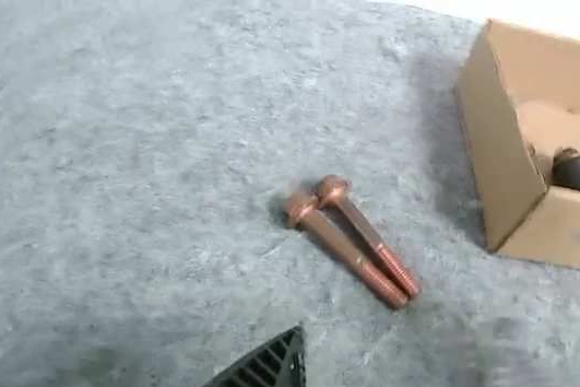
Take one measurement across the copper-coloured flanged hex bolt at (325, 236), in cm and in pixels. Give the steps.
Actual span: about 6.8 cm
Edge pixels: (289, 196), (382, 299)
Apparent span = sqrt((382 - 289)^2 + (299 - 196)^2) = 139 px
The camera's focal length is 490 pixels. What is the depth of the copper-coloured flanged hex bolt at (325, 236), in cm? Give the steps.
Distance from the camera = focal length * actual span / apparent span = 490 * 6.8 / 139 = 24.0 cm
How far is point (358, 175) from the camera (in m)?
0.284
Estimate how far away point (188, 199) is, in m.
0.245
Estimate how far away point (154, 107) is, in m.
0.277
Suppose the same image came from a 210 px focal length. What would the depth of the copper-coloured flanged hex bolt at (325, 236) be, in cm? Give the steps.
Distance from the camera = focal length * actual span / apparent span = 210 * 6.8 / 139 = 10.3 cm
